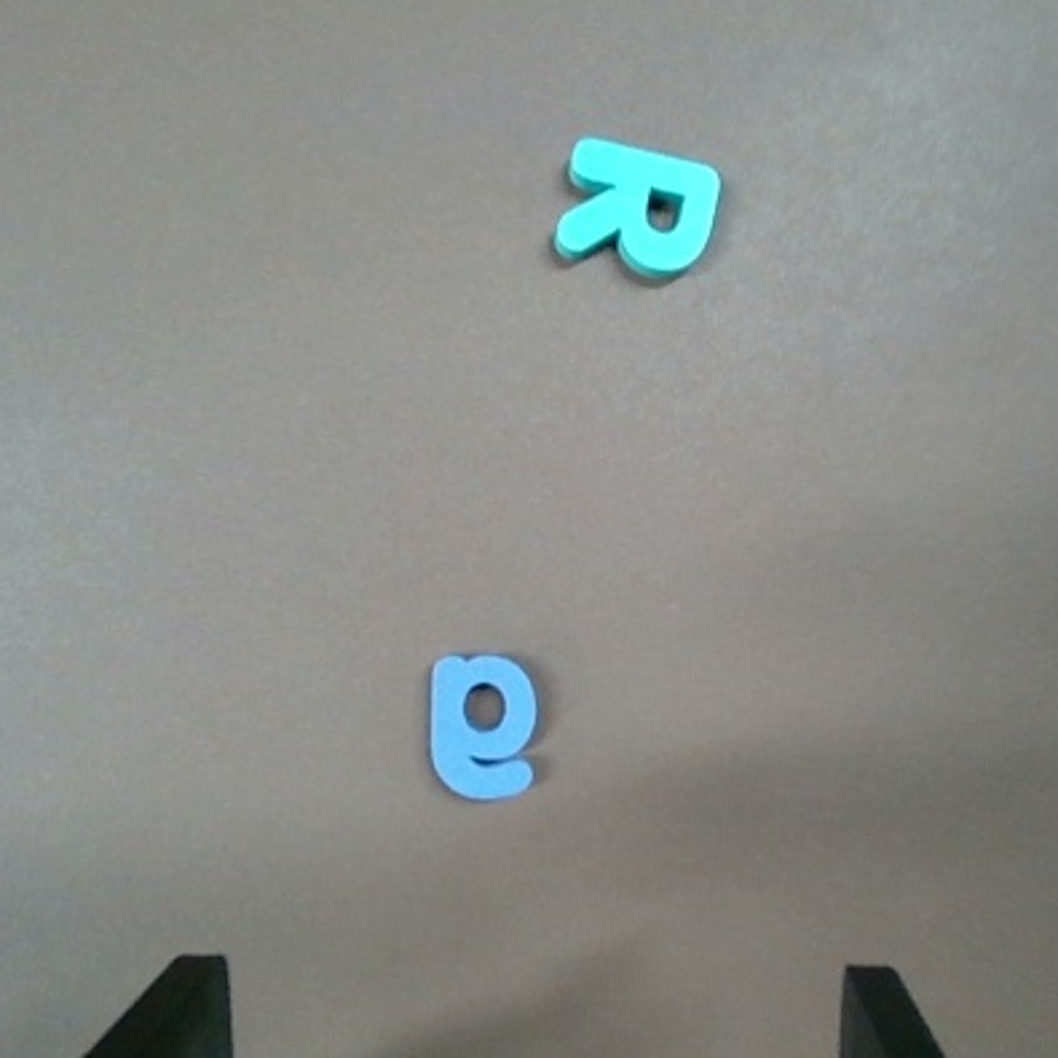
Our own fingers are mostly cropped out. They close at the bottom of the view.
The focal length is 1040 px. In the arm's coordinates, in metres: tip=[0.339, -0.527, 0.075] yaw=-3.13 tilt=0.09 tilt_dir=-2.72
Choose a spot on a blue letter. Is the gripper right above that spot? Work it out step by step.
Blue letter: at (478, 764)
Where the gripper would land: (531, 867)
Gap right in the image ≈ -0.012 m
Gap up in the image ≈ 0.026 m
Image right, in the arm's axes = (cos(yaw), sin(yaw)) = (cos(-3.13), sin(-3.13)) = (-1.000, -0.012)
Image up, in the arm's axes = (-sin(yaw), cos(yaw)) = (0.012, -1.000)
Move = gap right * image right + gap up * image up = -0.012 * (-1.000, -0.012) + 0.026 * (0.012, -1.000) = (0.012, -0.026) m
New position = tip + move = (0.339, -0.527) + (0.012, -0.026) = (0.351, -0.553) m
Distance to move = sqrt(0.012^2 + (-0.026)^2) = 0.029 m
Lined up (within 0.02 m)? 0.029 >= 0.02, so no
